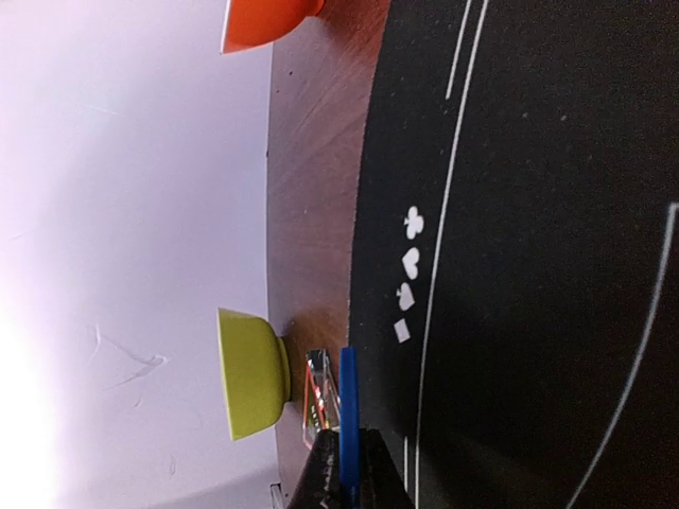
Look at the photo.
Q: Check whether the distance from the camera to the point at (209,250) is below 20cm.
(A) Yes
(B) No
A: (B) No
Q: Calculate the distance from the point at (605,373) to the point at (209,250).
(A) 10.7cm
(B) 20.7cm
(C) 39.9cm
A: (C) 39.9cm
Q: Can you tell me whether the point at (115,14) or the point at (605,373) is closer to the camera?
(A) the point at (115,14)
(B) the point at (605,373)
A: (B) the point at (605,373)
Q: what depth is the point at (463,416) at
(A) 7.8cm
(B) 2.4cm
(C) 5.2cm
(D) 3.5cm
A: (A) 7.8cm
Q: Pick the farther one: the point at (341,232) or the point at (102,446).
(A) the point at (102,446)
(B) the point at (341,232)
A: (A) the point at (102,446)
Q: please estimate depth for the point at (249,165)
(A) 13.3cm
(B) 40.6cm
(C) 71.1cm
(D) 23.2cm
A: (B) 40.6cm
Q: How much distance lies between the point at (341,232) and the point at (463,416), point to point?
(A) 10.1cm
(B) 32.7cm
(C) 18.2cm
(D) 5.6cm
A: (A) 10.1cm
